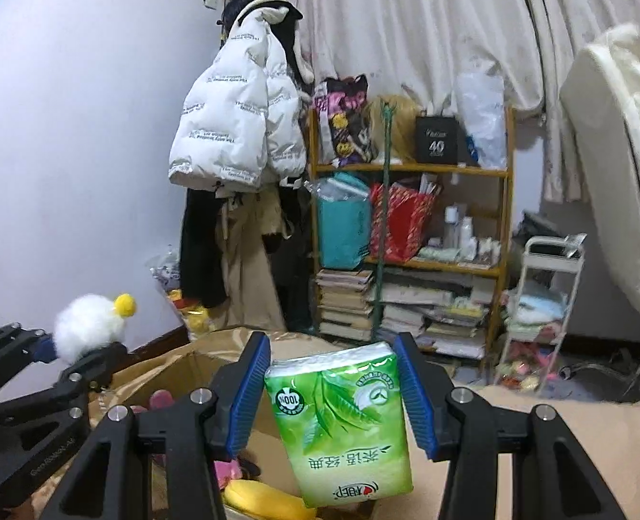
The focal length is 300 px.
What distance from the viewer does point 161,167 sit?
109.2 cm

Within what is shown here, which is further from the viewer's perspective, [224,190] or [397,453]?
[224,190]

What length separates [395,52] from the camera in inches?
37.83

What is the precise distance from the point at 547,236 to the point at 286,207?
0.95 metres

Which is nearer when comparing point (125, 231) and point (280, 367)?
point (280, 367)

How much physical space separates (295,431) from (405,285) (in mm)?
1011

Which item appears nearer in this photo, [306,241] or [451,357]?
[451,357]

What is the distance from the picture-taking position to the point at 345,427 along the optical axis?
0.10 meters

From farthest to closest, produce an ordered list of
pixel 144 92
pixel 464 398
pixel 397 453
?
pixel 144 92
pixel 397 453
pixel 464 398

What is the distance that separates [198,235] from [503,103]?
1.16 metres

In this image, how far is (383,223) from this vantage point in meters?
0.94

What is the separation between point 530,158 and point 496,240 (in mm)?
372

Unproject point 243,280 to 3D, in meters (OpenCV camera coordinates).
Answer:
(-0.306, 0.082, 1.153)

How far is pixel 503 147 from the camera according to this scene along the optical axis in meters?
0.75

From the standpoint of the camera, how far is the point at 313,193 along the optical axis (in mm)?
1012

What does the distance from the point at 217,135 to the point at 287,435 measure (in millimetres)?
828

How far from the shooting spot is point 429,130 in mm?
850

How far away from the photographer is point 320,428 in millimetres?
100

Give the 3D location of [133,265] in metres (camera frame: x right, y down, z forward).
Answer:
(-0.771, 0.023, 1.051)

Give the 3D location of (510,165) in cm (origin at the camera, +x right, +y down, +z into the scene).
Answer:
(58.2, -29.3, 73.6)

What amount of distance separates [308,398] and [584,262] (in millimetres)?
1348

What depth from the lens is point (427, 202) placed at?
0.93 metres

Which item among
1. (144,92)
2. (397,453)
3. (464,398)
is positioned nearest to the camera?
(464,398)
